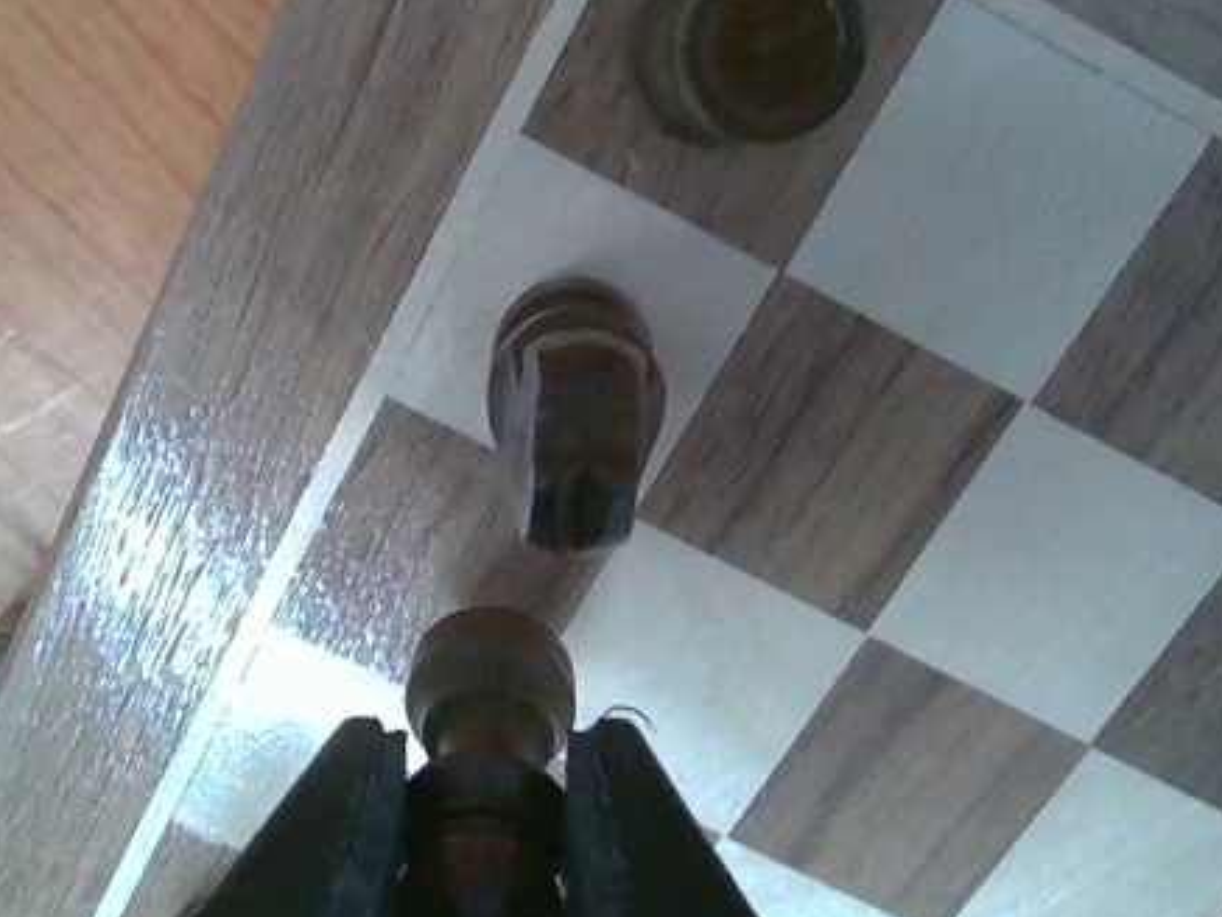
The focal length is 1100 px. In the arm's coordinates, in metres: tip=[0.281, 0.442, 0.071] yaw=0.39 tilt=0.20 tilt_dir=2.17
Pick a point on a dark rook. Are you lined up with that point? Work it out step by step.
Dark rook: pixel (753, 40)
Where the gripper would land: (491, 780)
Error right in the image ~ 0.019 m
Error up in the image ~ 0.061 m
Image right, in the arm's axes = (cos(yaw), sin(yaw)) = (cos(0.39), sin(0.39)) = (0.925, 0.380)
Image up, in the arm's axes = (-sin(yaw), cos(yaw)) = (-0.380, 0.925)
Move = error right * image right + error up * image up = 0.019 * (0.925, 0.380) + 0.061 * (-0.380, 0.925) = (-0.006, 0.064) m
Goal = tip + move = (0.281, 0.442) + (-0.006, 0.064) = (0.275, 0.506) m
Distance to move = sqrt((-0.006)**2 + 0.064**2) = 0.064 m
Lined up (within 0.02 m)? 0.064 >= 0.02, so no
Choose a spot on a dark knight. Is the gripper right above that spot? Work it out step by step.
Dark knight: pixel (577, 395)
Where the gripper would land: (491, 780)
Error right in the image ~ 0.006 m
Error up in the image ~ 0.036 m
Image right, in the arm's axes = (cos(yaw), sin(yaw)) = (cos(0.39), sin(0.39)) = (0.925, 0.380)
Image up, in the arm's axes = (-sin(yaw), cos(yaw)) = (-0.380, 0.925)
Move = error right * image right + error up * image up = 0.006 * (0.925, 0.380) + 0.036 * (-0.380, 0.925) = (-0.008, 0.036) m
Goal = tip + move = (0.281, 0.442) + (-0.008, 0.036) = (0.273, 0.478) m
Distance to move = sqrt((-0.008)**2 + 0.036**2) = 0.037 m
Lined up (within 0.02 m)? 0.037 >= 0.02, so no
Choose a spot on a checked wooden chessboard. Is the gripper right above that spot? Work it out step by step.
Checked wooden chessboard: pixel (286, 378)
Where the gripper would land: (491, 780)
Error right in the image ~ -0.023 m
Error up in the image ~ 0.029 m
Image right, in the arm's axes = (cos(yaw), sin(yaw)) = (cos(0.39), sin(0.39)) = (0.925, 0.380)
Image up, in the arm's axes = (-sin(yaw), cos(yaw)) = (-0.380, 0.925)
Move = error right * image right + error up * image up = -0.023 * (0.925, 0.380) + 0.029 * (-0.380, 0.925) = (-0.032, 0.018) m
Goal = tip + move = (0.281, 0.442) + (-0.032, 0.018) = (0.249, 0.460) m
Distance to move = sqrt((-0.032)**2 + 0.018**2) = 0.037 m
Lined up (within 0.02 m)? 0.037 >= 0.02, so no
